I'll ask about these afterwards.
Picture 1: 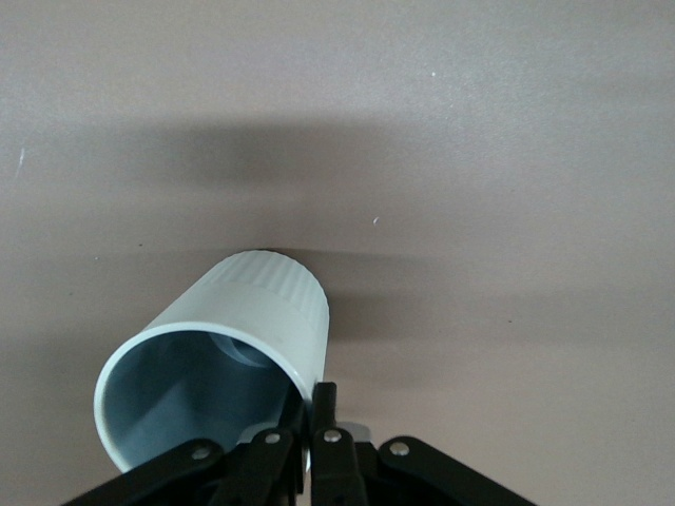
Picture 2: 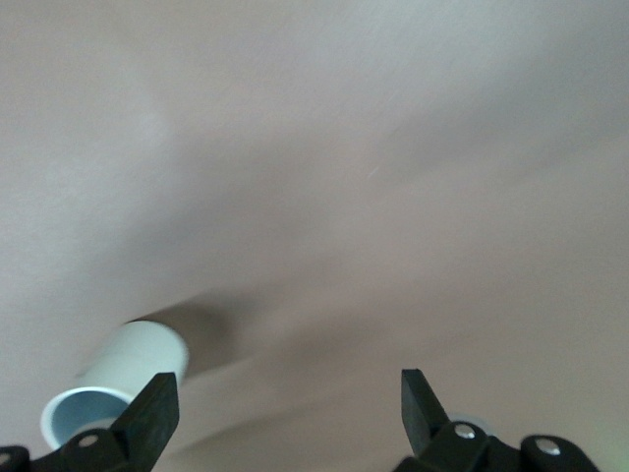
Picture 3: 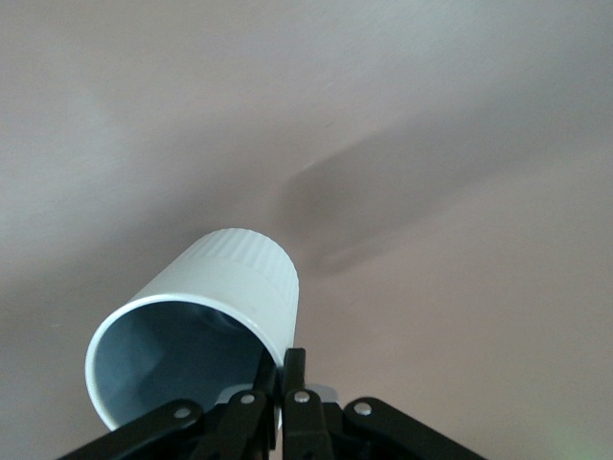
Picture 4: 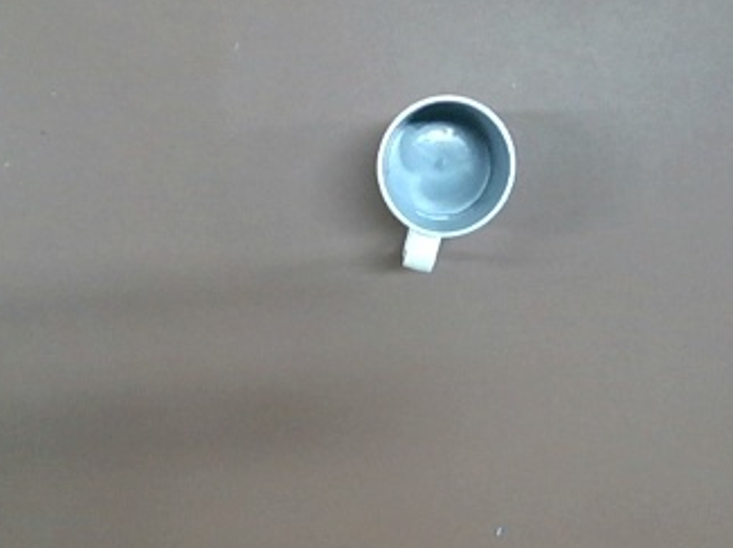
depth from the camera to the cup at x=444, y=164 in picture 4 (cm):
60.8
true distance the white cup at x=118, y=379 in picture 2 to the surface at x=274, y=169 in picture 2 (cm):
20.9
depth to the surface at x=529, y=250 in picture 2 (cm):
35.6
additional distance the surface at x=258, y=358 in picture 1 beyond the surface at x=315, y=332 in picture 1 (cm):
5.9
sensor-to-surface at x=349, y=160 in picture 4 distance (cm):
61.7
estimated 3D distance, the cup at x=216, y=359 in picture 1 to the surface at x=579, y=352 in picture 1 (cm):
21.0
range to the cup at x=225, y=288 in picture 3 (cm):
14.5
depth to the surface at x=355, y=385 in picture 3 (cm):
39.8
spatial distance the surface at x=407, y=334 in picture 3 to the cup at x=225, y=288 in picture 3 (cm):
27.6
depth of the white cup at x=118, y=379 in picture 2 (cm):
29.4
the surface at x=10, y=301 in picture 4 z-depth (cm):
64.5
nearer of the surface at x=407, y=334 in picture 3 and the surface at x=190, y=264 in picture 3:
surface at x=190, y=264 in picture 3
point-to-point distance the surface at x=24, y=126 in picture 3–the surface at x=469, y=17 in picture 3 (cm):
35.4
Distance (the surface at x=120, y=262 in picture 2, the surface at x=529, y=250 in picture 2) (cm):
38.5
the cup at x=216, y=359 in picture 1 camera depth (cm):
22.2
